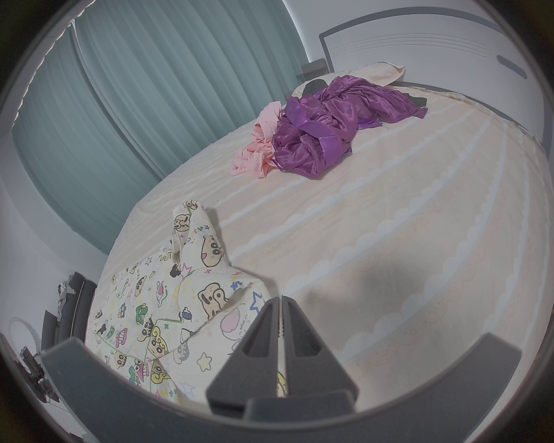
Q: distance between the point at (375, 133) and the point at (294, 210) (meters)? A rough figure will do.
0.27
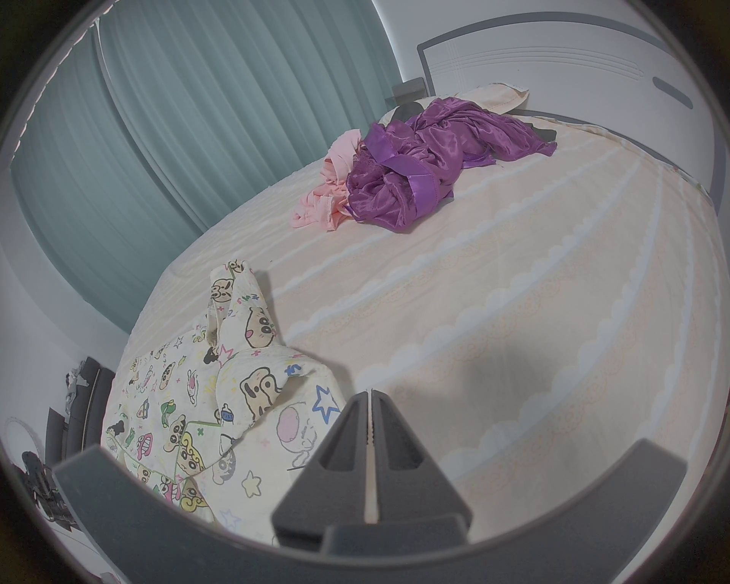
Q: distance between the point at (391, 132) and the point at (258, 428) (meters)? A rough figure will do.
0.42
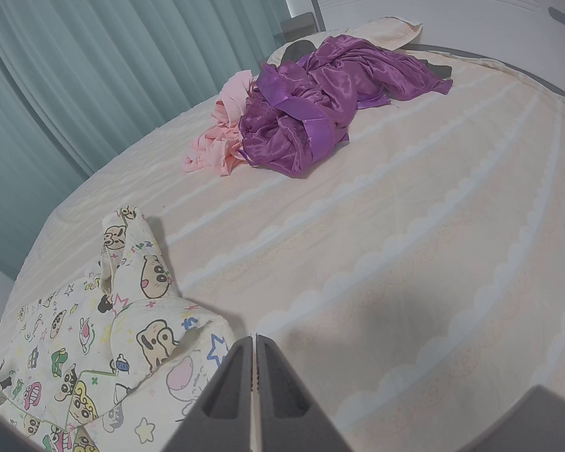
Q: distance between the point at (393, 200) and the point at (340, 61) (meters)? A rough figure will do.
0.29
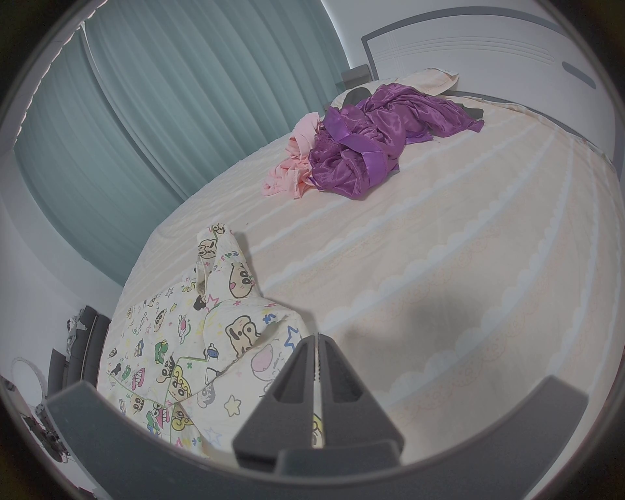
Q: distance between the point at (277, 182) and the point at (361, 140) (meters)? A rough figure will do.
0.20
